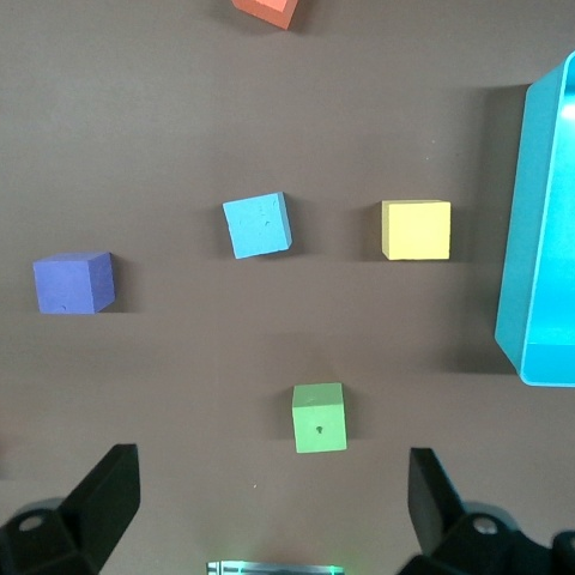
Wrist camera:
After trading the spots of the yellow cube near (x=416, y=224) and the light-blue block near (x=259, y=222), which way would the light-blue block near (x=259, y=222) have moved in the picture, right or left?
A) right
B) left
A

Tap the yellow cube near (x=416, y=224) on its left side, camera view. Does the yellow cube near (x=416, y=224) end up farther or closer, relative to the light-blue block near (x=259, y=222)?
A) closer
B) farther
B

